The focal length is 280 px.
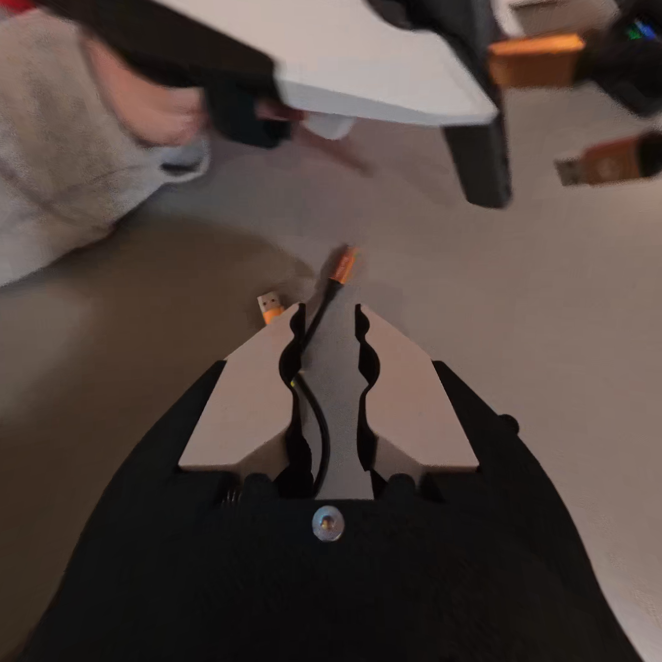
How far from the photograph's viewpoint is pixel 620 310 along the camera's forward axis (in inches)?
7.35

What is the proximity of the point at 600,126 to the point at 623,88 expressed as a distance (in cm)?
3.2

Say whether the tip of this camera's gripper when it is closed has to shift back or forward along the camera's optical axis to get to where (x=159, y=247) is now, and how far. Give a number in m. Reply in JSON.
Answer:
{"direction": "forward", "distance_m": 0.038}

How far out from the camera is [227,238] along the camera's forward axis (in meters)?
0.193

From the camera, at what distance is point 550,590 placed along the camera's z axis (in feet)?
0.141

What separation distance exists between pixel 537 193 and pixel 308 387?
217 mm

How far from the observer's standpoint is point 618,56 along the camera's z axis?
6.0 cm

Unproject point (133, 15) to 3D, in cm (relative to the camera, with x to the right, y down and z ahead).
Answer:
(-5.1, -8.2, 7.2)

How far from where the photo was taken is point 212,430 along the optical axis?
7.2cm

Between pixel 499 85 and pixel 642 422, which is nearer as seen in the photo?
pixel 499 85

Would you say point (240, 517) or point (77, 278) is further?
point (77, 278)

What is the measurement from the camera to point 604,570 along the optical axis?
0.509ft

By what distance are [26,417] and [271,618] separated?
8.56 inches

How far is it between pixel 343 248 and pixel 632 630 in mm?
271

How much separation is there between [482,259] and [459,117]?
129 mm

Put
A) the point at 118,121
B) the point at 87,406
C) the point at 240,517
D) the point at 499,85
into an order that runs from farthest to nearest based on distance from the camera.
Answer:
1. the point at 87,406
2. the point at 118,121
3. the point at 499,85
4. the point at 240,517

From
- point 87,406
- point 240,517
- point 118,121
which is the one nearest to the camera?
point 240,517

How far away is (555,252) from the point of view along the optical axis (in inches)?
7.67

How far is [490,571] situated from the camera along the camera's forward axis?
44 millimetres

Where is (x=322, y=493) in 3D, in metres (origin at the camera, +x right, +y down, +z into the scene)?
(-0.005, 0.095, 0.162)

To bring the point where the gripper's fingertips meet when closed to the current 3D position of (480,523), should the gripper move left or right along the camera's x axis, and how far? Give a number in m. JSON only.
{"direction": "right", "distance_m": 0.029}

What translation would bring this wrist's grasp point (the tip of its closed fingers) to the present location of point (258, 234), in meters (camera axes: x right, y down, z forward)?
(-0.050, -0.054, 0.041)

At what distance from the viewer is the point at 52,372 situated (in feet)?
0.568

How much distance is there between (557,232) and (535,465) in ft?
0.667

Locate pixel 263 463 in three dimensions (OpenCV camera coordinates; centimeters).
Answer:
(-1.6, 3.2, 6.7)

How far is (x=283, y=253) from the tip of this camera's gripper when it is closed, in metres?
0.064
